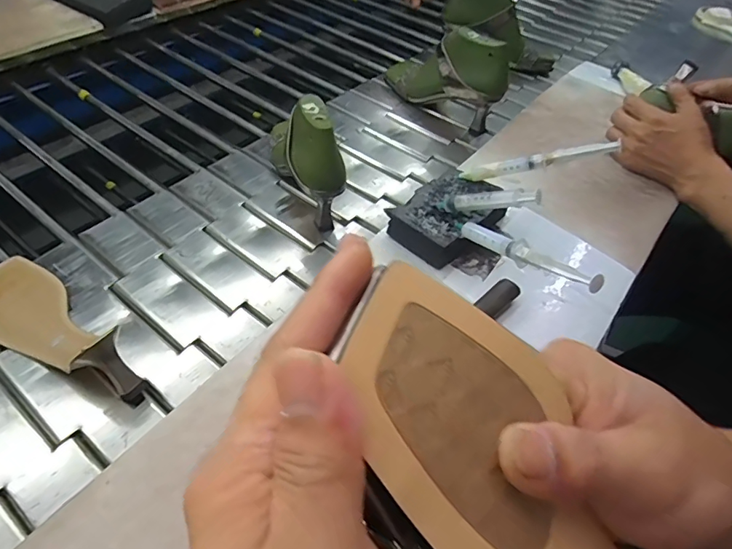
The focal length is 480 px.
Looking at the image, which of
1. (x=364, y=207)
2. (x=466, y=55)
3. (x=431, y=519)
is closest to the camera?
(x=431, y=519)

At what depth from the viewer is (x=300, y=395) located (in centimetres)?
12.7

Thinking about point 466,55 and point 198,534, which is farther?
point 466,55

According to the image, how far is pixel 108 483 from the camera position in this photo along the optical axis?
345mm

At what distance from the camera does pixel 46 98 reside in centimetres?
77.8

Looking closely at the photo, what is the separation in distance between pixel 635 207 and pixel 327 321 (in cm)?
58.6

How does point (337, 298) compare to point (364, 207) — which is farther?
point (364, 207)

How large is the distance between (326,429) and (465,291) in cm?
38.6

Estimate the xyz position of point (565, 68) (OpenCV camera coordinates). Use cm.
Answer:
(41.6, -43.2, 100.5)

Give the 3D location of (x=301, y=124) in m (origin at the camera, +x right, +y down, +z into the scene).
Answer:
(-0.074, -0.172, 0.553)

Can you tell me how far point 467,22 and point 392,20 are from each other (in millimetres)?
203

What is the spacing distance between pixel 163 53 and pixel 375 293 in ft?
3.175

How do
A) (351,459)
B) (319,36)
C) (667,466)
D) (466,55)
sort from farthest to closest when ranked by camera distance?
(319,36) > (466,55) > (667,466) > (351,459)

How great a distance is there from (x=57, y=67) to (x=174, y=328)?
627mm

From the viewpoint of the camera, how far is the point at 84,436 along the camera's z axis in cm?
42.0

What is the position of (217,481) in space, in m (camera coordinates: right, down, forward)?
(-0.041, 0.057, 0.131)

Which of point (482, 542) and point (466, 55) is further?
point (466, 55)

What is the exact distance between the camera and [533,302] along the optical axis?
0.486m

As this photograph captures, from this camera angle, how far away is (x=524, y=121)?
28.70 inches

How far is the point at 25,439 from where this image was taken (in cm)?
41.5

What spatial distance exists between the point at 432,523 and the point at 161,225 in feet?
1.803

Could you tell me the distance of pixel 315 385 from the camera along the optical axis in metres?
0.126

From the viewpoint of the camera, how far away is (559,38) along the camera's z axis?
1.102 meters
